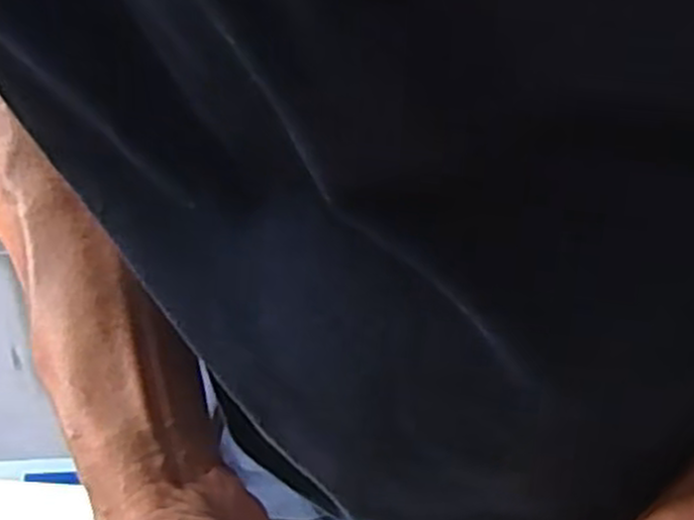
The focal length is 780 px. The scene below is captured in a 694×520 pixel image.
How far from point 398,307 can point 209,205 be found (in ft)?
0.256

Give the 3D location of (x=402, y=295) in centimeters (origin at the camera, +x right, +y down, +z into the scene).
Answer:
(1.9, 1.2, 25.7)

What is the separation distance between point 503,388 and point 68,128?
6.83 inches

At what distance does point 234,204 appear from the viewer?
285 millimetres

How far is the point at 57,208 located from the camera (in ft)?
1.176

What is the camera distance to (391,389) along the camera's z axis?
0.270 m

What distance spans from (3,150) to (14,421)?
1.106 m

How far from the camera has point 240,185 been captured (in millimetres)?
281

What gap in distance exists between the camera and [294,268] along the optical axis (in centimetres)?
27.7

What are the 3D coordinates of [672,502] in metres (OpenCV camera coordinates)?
(0.121, 0.090, 0.265)

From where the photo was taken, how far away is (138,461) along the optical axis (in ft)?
0.994

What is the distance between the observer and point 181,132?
279mm

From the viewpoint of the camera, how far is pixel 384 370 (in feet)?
0.879

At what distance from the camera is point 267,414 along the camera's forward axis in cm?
30.4

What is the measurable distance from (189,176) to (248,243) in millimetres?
29

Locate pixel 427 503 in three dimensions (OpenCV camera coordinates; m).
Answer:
(0.031, 0.096, 0.295)
